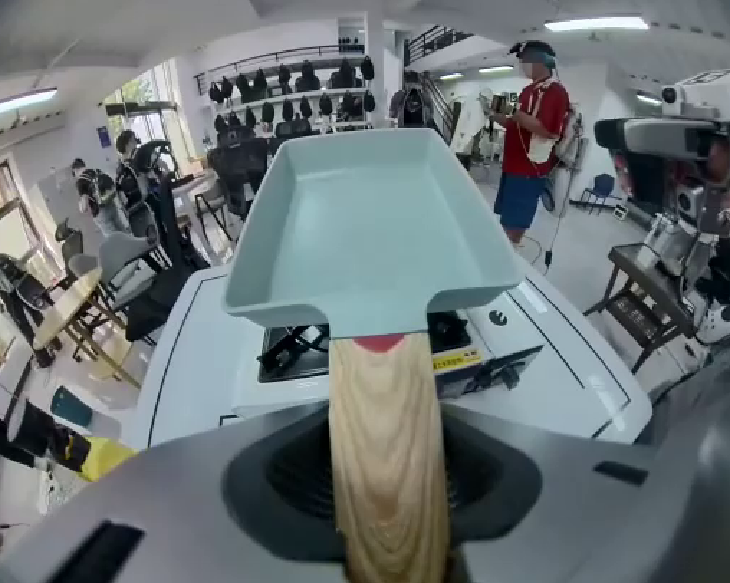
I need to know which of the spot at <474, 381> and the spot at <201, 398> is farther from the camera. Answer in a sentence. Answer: Measured from the camera, the farther of the spot at <474, 381> and the spot at <201, 398> is the spot at <201, 398>.
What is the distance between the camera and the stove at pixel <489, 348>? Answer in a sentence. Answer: The depth of the stove at pixel <489, 348> is 19.8 centimetres.
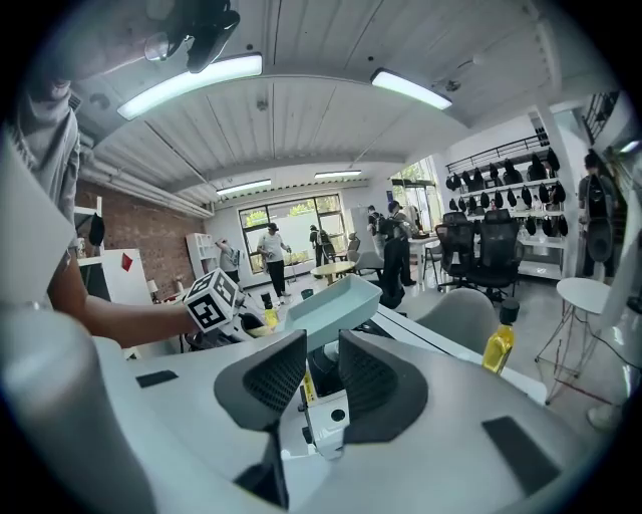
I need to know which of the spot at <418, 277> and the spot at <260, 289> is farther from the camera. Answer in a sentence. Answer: Measured from the camera, the farther of the spot at <418, 277> and the spot at <260, 289> is the spot at <260, 289>.
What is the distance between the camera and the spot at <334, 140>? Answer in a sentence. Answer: The depth of the spot at <334, 140> is 247.5 centimetres.
